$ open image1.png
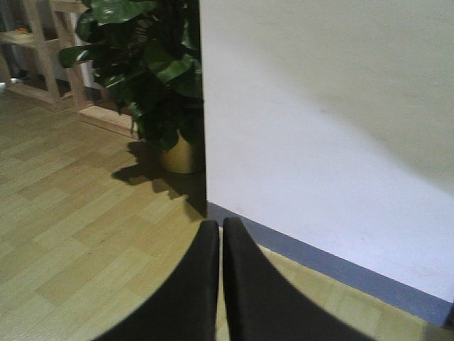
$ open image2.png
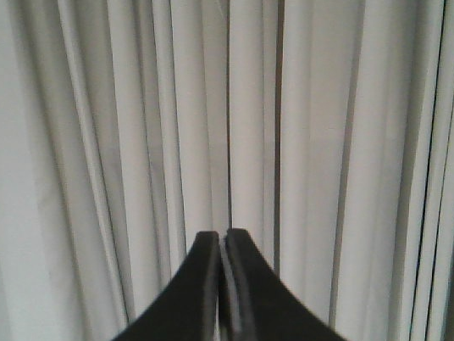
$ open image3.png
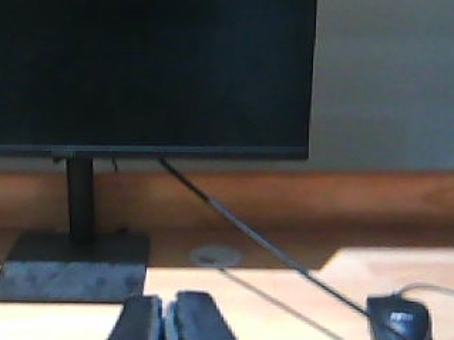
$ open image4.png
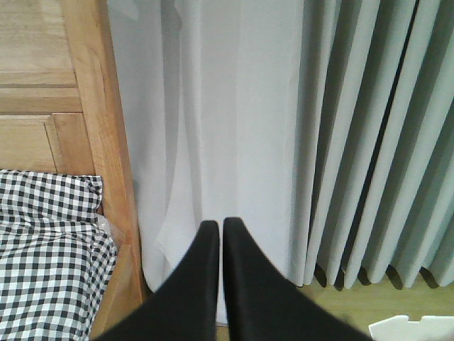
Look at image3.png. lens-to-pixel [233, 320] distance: 2.4 ft
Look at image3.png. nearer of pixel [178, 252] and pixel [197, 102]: Pixel [197, 102]
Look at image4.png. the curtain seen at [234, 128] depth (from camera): 2.7 ft
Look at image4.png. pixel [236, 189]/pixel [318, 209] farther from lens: Pixel [318, 209]
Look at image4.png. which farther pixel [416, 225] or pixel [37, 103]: Pixel [416, 225]
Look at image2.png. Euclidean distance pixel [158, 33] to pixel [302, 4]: 0.9 ft
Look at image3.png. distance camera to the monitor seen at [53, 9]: 2.3 ft
